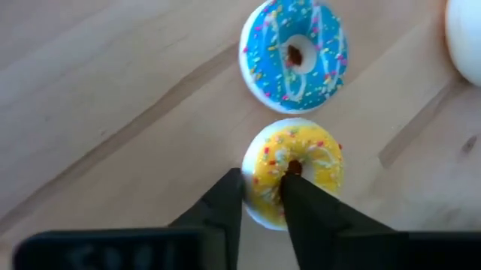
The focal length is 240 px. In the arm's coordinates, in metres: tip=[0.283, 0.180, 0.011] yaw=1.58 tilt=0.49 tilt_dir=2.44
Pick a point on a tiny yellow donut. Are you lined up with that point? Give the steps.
Tiny yellow donut: pixel (293, 139)
Where the gripper would land: (265, 180)
Offset right in the picture ≈ 0.014 m
Offset up in the picture ≈ 0.018 m
Picture right, in the arm's axes = (cos(yaw), sin(yaw)) = (cos(1.58), sin(1.58)) = (-0.009, 1.000)
Picture up, in the arm's axes = (-sin(yaw), cos(yaw)) = (-1.000, -0.009)
Move = offset right × picture right + offset up × picture up = 0.014 × (-0.009, 1.000) + 0.018 × (-1.000, -0.009) = (-0.018, 0.014) m
New position = tip + move = (0.283, 0.180) + (-0.018, 0.014) = (0.265, 0.194) m
Length of the move = √((-0.018)² + 0.014²) = 0.023 m
Lined up (within 0.02 m)? 0.023 ≥ 0.02, so no
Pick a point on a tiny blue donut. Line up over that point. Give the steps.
Tiny blue donut: pixel (293, 44)
Where the gripper would land: (265, 180)
Offset right in the picture ≈ 0.016 m
Offset up in the picture ≈ 0.063 m
Picture right, in the arm's axes = (cos(yaw), sin(yaw)) = (cos(1.58), sin(1.58)) = (-0.009, 1.000)
Picture up, in the arm's axes = (-sin(yaw), cos(yaw)) = (-1.000, -0.009)
Move = offset right × picture right + offset up × picture up = 0.016 × (-0.009, 1.000) + 0.063 × (-1.000, -0.009) = (-0.063, 0.015) m
New position = tip + move = (0.283, 0.180) + (-0.063, 0.015) = (0.220, 0.195) m
Length of the move = √((-0.063)² + 0.015²) = 0.065 m
Lined up before the move (within 0.02 m)? 0.065 ≥ 0.02, so no
